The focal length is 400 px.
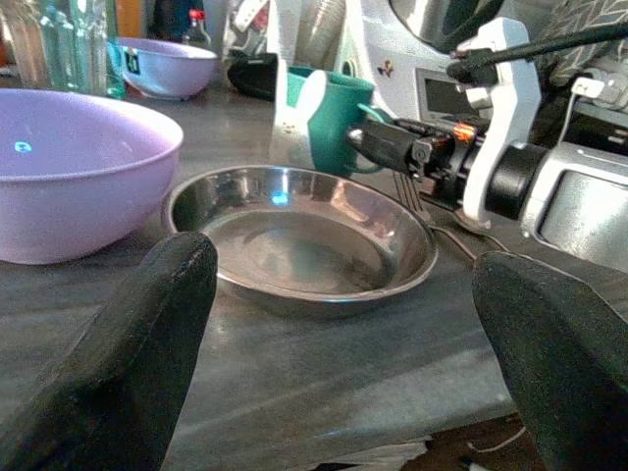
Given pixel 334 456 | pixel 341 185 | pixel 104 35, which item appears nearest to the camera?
pixel 334 456

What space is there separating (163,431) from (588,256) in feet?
0.71

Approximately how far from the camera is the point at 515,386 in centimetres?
8.2

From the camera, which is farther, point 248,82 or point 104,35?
point 248,82

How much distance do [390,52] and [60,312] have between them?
515 mm

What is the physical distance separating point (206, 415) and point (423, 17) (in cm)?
60.3

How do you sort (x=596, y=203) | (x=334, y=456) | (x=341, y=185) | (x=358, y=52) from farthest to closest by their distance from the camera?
(x=358, y=52) > (x=341, y=185) > (x=596, y=203) > (x=334, y=456)

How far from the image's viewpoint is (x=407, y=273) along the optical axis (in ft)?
0.78

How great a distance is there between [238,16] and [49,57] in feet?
1.21

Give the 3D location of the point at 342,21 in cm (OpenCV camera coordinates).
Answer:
(4.4, -34.5, 64.4)

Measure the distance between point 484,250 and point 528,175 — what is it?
102mm

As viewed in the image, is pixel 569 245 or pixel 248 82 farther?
pixel 248 82

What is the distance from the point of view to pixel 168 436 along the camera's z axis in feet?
0.24

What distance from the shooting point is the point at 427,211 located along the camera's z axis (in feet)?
1.17

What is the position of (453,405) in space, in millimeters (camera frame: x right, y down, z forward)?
(61, 76, 176)

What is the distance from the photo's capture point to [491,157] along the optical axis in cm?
22.9

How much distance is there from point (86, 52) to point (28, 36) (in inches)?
1.65

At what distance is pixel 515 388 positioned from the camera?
82 mm

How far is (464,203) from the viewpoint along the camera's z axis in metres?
0.24

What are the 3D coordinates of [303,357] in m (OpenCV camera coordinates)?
(-0.006, 0.056, 0.182)

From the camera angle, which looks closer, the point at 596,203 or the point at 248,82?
the point at 596,203

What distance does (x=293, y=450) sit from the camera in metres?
0.14

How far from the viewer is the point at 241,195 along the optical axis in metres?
0.27
